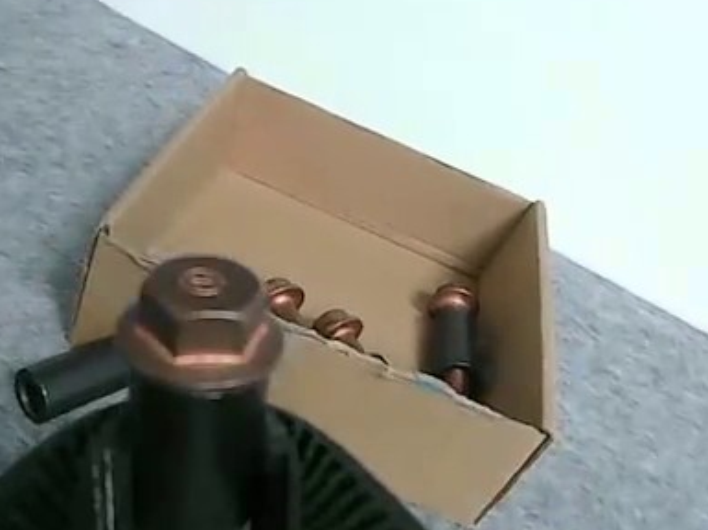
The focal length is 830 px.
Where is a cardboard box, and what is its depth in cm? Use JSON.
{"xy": [267, 183], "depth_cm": 39.8}
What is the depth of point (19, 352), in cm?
27.3
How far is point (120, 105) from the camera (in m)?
0.421
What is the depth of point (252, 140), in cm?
38.8
